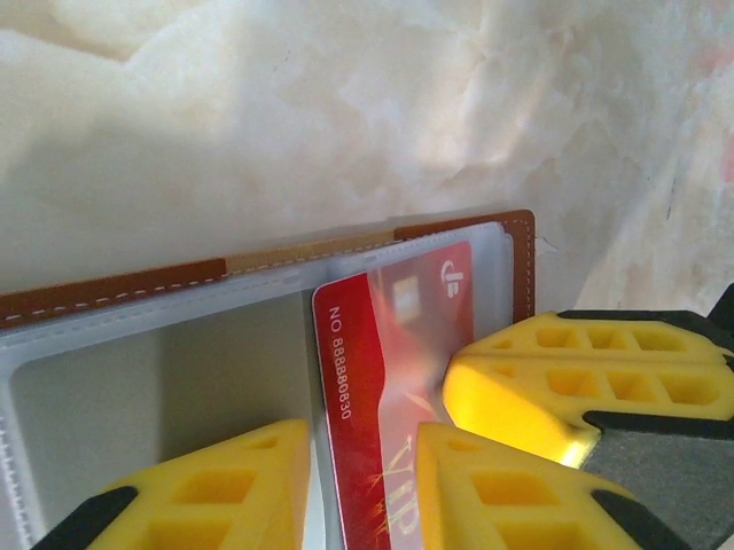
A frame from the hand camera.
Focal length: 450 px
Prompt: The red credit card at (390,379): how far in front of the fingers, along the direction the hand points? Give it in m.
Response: 0.018

